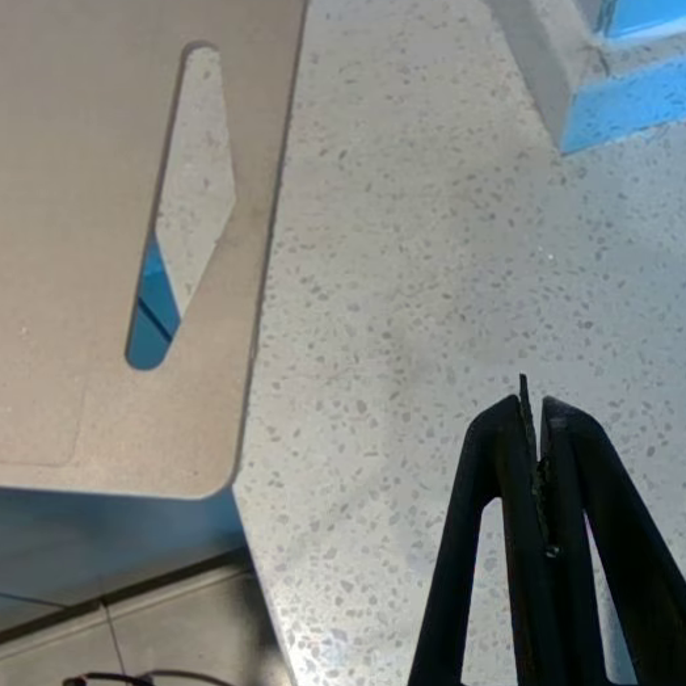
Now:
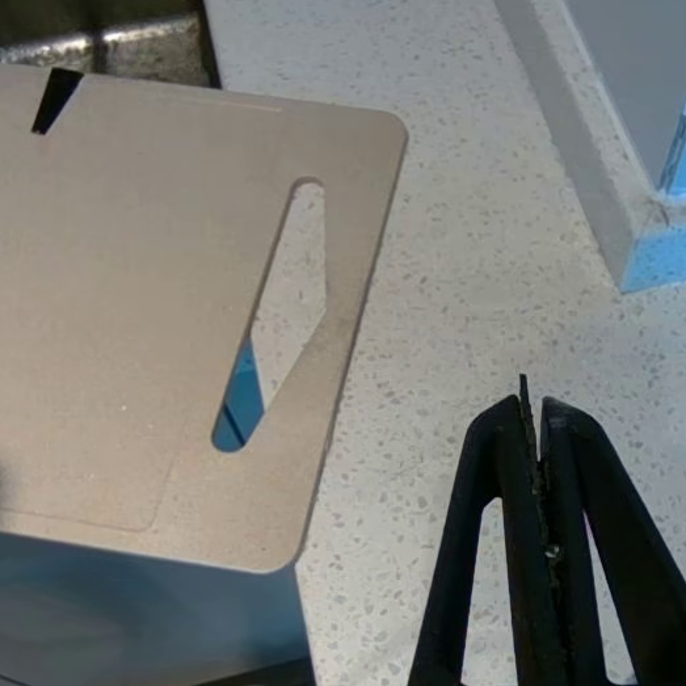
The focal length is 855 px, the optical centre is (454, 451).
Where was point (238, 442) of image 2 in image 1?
[155, 358]
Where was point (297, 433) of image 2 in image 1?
[218, 342]
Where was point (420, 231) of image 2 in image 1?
[333, 97]
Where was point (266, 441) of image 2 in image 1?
[186, 354]
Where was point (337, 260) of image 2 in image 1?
[243, 139]
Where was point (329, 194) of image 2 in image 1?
[226, 59]
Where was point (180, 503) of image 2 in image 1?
[99, 430]
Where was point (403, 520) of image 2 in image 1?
[343, 428]
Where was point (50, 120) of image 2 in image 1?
out of view
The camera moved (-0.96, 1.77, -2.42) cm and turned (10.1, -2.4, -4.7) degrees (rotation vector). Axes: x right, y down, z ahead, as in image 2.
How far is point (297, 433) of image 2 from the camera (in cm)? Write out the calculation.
Match in image 1: (218, 342)
Lens distortion: small
Corrected for the turn = (218, 342) rotated by (-10.1, 2.4, 4.7) degrees = (261, 476)
Shift in y = 476 - 433 = 43 px
Pixels from centre = 476 - 451 = 25 px
Depth = (focal length * move down - pixels from centre * move ahead) / shift = (855 * 1.77 - 25 * (-2.42)) / 43 = (1513.35 - (-60.5)) / 43 = 1573.85 / 43 = 36.6 cm
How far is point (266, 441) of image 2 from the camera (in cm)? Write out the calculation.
Match in image 1: (186, 354)
Lens distortion: small
Corrected for the turn = (186, 354) rotated by (-10.1, 2.4, 4.7) degrees = (229, 486)
Shift in y = 486 - 441 = 45 px
Pixels from centre = 486 - 451 = 35 px
Depth = (focal length * move down - pixels from centre * move ahead) / shift = (855 * 1.77 - 35 * (-2.42)) / 45 = (1513.35 - (-84.7)) / 45 = 1598.05 / 45 = 35.5 cm
